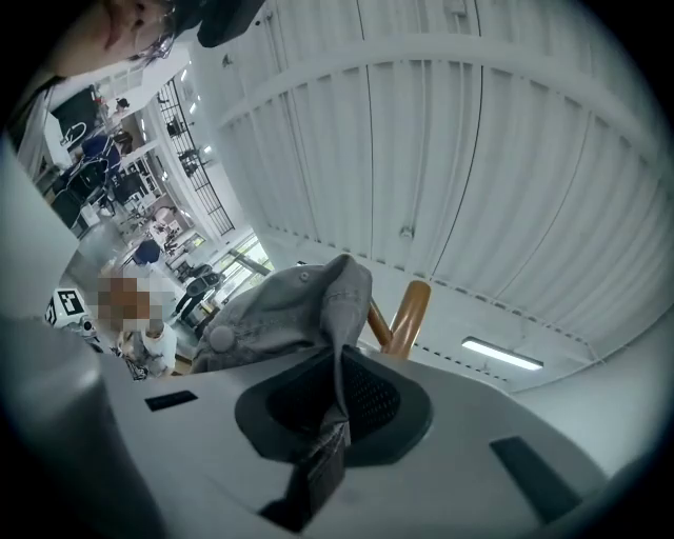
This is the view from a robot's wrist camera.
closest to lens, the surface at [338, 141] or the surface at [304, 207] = The surface at [338, 141].
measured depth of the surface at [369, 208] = 1.48 m.
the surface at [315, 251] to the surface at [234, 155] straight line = 1.97 m.
